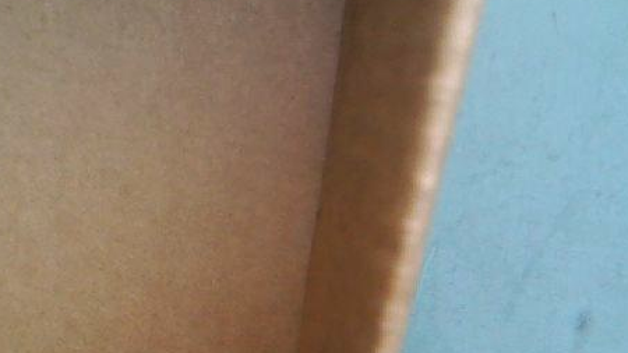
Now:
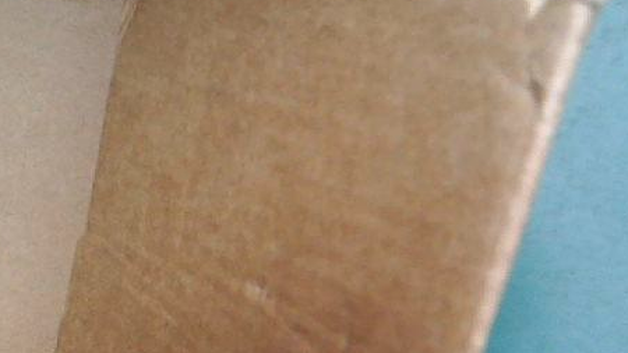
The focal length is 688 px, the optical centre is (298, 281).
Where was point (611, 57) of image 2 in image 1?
[488, 192]
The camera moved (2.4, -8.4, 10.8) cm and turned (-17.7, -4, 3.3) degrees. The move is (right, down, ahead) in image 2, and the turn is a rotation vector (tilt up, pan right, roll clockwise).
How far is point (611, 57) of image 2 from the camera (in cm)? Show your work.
Same point in image 1: (488, 192)
Lens distortion: small
Without the rotation = (488, 192) rotated by (17.7, 4, -3.3) degrees = (550, -60)
Parallax in y = -60 − 57 = -117 px
Pixels from centre = -60 − 281 = -341 px
Depth = (focal length × move down − pixels from centre × move ahead) ÷ parallax = (688 × (-8.4) − (-341) × 10.8) ÷ (-117) = (-5779.2 − (-3682.8)) ÷ (-117) = -2096.4 ÷ (-117) = 17.9 cm
